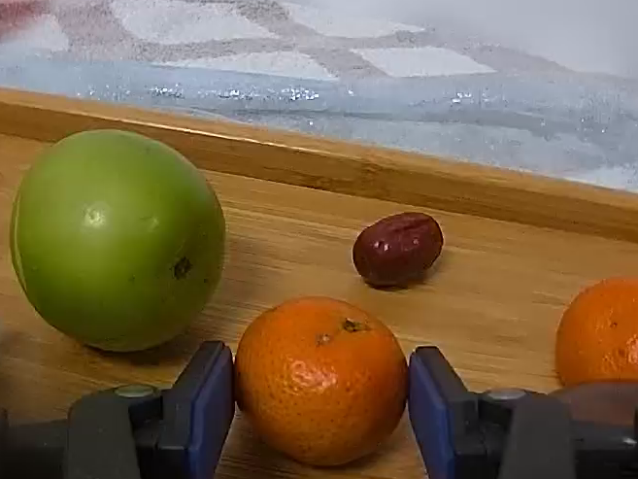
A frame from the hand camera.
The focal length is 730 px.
In a mirrored, selfie-style preview of this shot, which way from the orange at (x=317, y=368) is the green apple: right or left? right
Measured horizontally, which is nearer the left border of the photo: the orange at (x=317, y=368) or the green apple? the green apple
Tearing strips off a print of this image starting at its bottom, which of the orange at (x=317, y=368) or the green apple is torn away first? the orange
